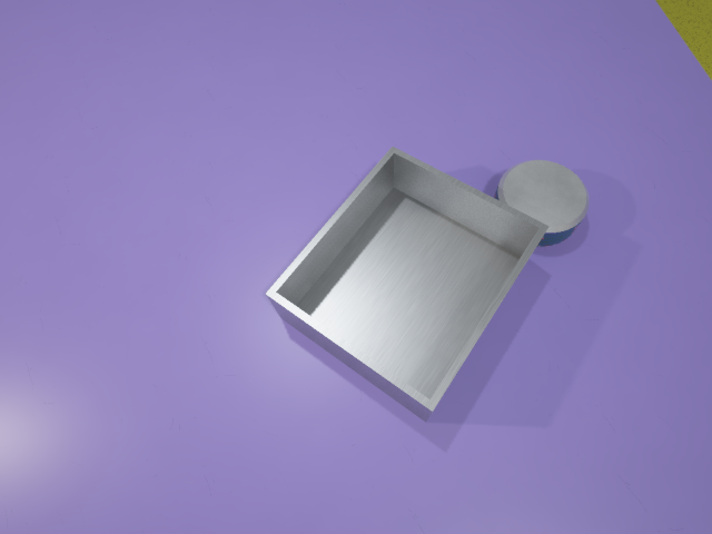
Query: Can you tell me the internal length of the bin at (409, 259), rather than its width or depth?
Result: 17.5 cm
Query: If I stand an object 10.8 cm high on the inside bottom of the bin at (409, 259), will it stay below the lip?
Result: Nope
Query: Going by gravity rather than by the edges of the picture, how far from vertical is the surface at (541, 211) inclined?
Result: 90°
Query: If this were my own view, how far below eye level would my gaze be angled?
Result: 64°
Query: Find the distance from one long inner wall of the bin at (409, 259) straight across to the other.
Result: 14.9 cm
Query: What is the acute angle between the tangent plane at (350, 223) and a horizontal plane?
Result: 90°
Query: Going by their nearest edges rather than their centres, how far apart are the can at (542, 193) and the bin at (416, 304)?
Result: 0.8 cm
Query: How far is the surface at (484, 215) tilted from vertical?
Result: 0°
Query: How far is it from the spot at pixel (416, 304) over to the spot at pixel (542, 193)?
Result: 16.1 cm
